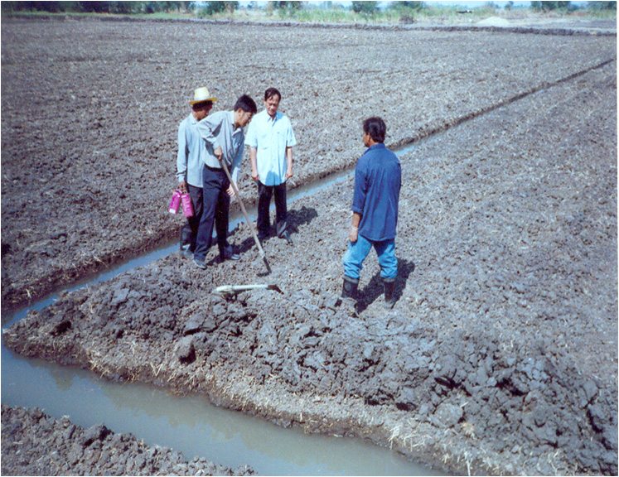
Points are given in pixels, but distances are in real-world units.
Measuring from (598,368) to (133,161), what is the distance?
7970 mm

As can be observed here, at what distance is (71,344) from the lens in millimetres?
4871

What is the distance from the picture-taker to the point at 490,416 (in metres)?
3.78

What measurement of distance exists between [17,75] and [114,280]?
14626 mm

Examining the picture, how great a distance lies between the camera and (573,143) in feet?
33.1

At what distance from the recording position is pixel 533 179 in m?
8.16

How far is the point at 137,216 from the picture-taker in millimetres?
7070

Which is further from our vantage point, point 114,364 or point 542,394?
point 114,364

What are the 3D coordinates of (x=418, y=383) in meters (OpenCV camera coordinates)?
(0.91, 1.22, 4.04)

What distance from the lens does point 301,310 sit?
4.54 meters

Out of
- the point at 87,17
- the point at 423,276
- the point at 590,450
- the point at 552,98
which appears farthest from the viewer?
the point at 87,17

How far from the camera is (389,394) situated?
13.4 ft

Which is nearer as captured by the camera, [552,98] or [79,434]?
[79,434]

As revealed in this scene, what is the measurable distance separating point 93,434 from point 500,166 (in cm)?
780

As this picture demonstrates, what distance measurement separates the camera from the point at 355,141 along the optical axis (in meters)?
10.4

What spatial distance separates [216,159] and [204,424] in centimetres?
267

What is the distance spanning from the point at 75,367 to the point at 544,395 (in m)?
4.26

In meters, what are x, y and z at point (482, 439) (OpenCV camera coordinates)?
(1.35, 1.56, 3.75)

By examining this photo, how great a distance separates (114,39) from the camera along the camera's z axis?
25.7 meters

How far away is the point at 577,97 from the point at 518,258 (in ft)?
35.7

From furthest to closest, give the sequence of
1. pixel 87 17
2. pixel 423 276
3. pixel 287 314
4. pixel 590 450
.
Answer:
pixel 87 17 > pixel 423 276 > pixel 287 314 > pixel 590 450

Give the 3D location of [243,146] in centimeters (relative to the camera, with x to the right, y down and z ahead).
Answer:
(-76, -106, 551)

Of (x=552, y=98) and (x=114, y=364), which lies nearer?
(x=114, y=364)
